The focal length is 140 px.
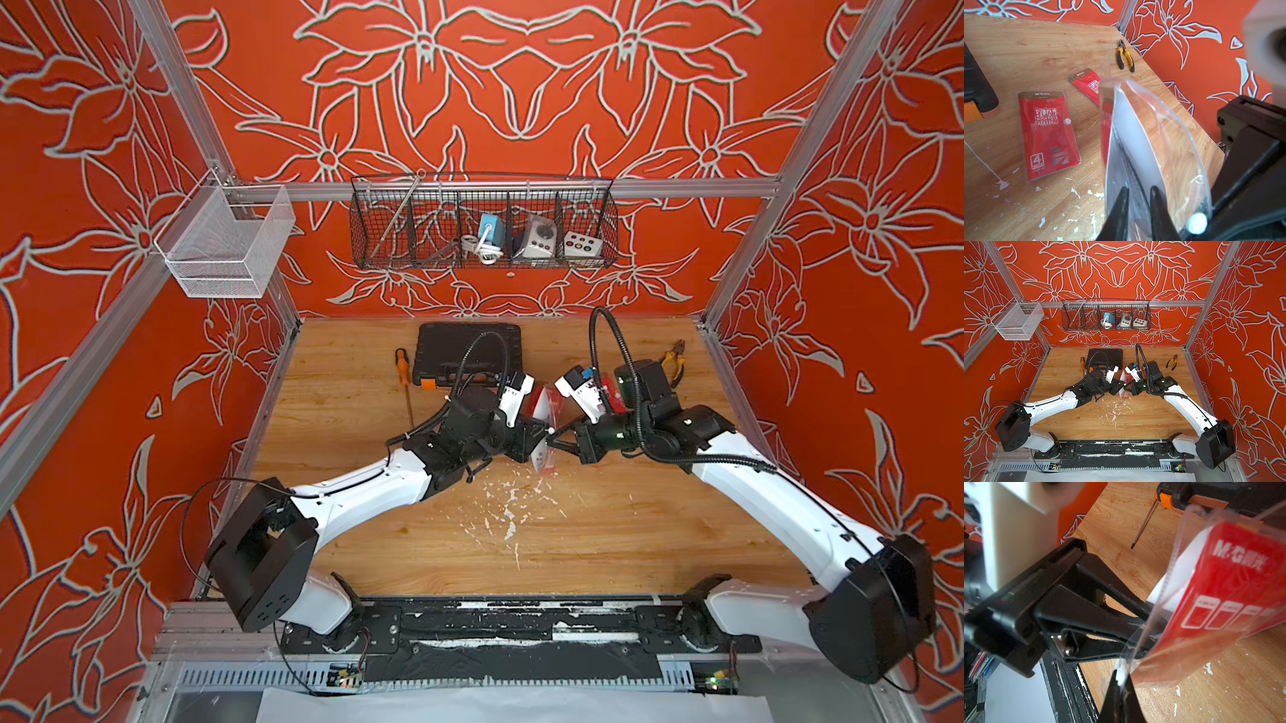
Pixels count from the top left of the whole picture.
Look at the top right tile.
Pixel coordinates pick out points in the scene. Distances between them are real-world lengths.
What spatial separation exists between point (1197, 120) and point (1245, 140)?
1.908 feet

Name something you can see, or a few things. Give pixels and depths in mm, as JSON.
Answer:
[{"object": "white snap", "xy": [1197, 223], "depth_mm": 75}]

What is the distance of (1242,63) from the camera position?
42.2 cm

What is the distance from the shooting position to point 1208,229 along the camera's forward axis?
0.074 metres

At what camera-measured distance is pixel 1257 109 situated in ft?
0.304

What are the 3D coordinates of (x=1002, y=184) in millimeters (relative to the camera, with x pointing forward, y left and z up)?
(218, 175, -86)

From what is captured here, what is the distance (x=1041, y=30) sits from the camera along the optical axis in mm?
405

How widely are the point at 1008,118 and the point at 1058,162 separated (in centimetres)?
11.7

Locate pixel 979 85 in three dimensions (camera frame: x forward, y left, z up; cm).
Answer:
(21.7, 20.8, 4.9)

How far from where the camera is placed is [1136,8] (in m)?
0.601

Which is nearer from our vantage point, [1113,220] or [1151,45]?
[1113,220]

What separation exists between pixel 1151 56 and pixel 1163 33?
0.358ft

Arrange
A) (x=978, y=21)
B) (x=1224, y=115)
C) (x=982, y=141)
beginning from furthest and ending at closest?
(x=978, y=21) → (x=982, y=141) → (x=1224, y=115)

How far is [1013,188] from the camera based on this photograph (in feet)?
0.721

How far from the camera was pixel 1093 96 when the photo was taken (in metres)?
0.363

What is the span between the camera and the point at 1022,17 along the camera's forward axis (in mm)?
410

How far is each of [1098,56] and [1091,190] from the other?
385 mm

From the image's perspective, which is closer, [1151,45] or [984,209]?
[984,209]
